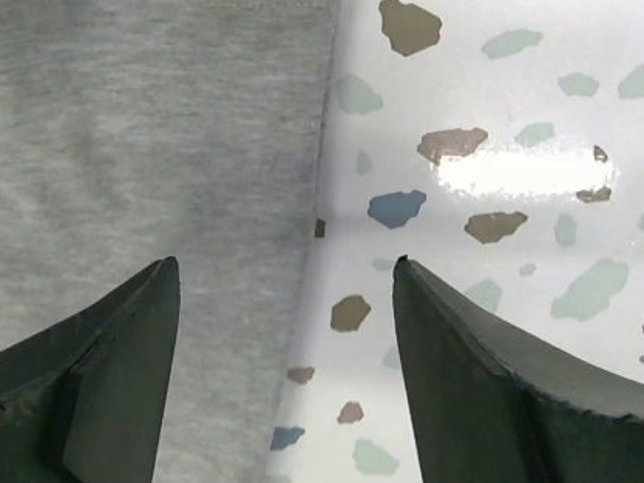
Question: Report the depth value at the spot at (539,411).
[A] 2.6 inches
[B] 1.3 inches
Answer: A

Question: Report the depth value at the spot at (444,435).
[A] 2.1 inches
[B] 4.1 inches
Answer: B

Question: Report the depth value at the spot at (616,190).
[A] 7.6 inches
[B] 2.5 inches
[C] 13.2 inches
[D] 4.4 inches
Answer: A

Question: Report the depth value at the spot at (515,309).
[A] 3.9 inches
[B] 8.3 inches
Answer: B

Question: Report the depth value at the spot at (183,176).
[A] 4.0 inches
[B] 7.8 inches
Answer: B

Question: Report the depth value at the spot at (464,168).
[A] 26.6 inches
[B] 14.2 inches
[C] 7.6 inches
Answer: C

